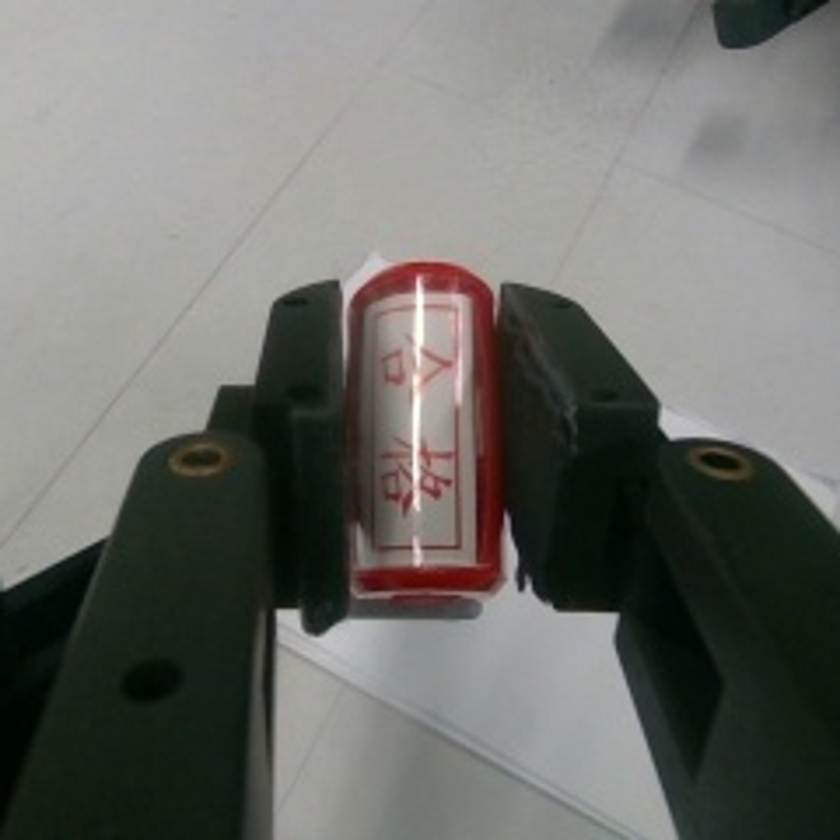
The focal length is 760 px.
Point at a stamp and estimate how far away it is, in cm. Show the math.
Position in the image: (421, 435)
Endpoints: (419, 263), (427, 592)
Span in pixels = √((427 - 419)² + (592 - 263)²) = 329 px
Real span ≈ 4.6 cm
Distance from the camera = focal length × real span / span in pixels = 760 × 4.6 / 329 = 10.6 cm
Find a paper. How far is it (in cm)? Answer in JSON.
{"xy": [533, 698], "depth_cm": 17.8}
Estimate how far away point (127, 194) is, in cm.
24.2
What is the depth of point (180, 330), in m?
0.22
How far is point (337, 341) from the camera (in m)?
0.10
